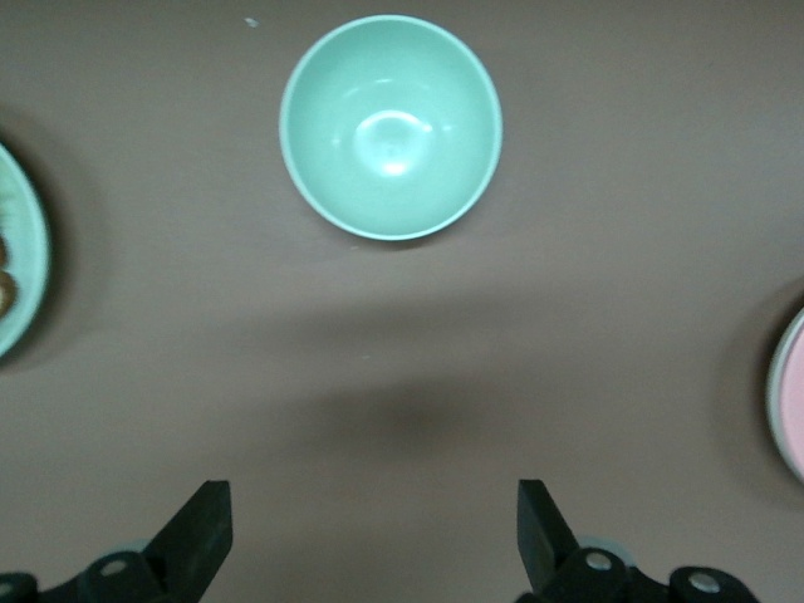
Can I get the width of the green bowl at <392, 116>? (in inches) ~5.4in
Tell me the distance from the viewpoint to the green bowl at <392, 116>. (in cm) ~33.8cm
